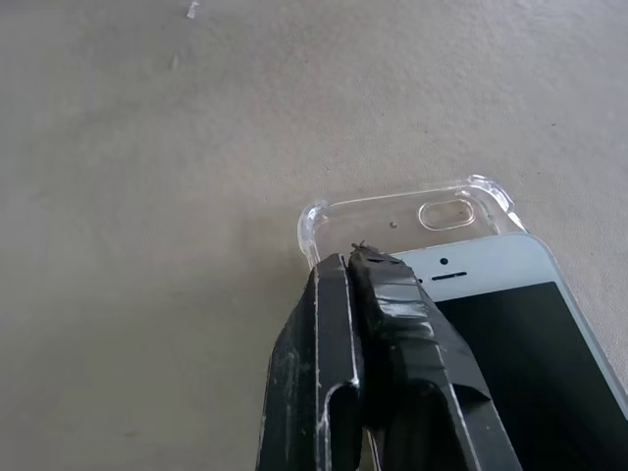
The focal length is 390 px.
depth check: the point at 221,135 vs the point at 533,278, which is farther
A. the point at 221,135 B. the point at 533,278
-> A
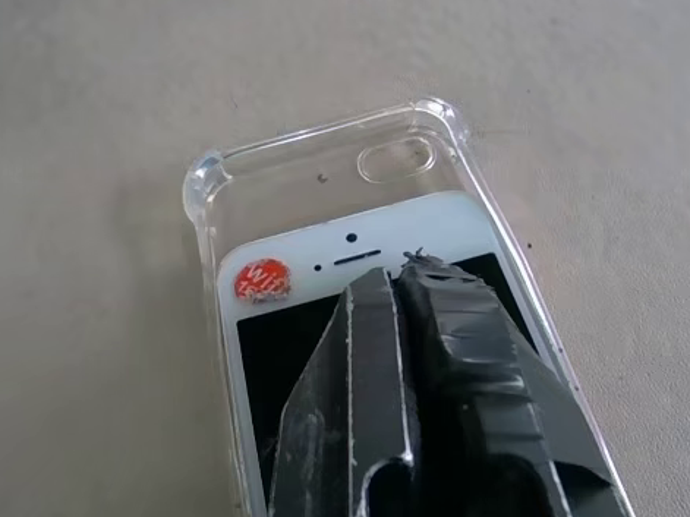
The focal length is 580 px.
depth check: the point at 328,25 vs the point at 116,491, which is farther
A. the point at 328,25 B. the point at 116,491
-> A
